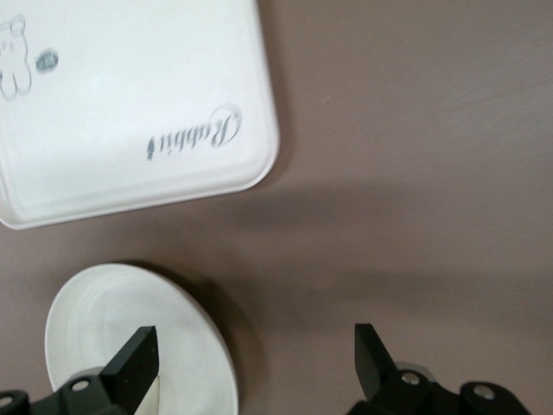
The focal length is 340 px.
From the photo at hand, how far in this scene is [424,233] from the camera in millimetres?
207

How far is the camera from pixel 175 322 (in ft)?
0.86

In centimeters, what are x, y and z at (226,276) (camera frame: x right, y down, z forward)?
(-4.0, 5.2, 25.7)

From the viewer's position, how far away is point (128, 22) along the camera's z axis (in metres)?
0.24

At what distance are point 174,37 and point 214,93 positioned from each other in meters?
0.05

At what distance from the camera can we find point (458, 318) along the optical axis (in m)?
0.21

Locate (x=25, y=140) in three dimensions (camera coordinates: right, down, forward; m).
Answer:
(-0.225, -0.061, 0.295)

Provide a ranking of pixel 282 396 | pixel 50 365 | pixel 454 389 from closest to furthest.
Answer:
1. pixel 454 389
2. pixel 282 396
3. pixel 50 365

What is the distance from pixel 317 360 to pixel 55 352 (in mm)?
245

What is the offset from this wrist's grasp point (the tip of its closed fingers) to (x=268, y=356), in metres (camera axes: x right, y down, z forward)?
(0.003, 0.054, 0.093)

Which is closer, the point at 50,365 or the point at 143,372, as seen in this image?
the point at 143,372

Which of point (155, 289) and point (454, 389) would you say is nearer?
point (454, 389)

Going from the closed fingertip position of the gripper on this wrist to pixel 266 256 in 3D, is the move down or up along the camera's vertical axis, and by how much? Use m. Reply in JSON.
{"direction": "up", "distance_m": 0.025}

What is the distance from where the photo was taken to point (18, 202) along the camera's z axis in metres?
0.31

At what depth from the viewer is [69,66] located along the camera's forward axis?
0.27m

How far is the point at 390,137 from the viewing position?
0.677 ft

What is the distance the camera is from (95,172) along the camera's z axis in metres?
0.27

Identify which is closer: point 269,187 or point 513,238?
point 513,238

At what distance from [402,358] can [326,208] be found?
11.2 centimetres

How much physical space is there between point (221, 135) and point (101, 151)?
11.0cm

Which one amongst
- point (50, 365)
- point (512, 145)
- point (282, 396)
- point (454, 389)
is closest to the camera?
point (512, 145)

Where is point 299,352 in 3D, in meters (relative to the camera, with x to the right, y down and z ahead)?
(0.015, 0.107, 0.248)

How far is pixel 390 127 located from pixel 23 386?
0.45m

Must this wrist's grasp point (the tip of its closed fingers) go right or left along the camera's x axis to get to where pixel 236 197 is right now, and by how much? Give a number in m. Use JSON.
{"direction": "left", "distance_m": 0.020}

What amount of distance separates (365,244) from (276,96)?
4.51 inches

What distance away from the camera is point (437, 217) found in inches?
8.02

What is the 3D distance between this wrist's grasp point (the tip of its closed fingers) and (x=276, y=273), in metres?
0.08
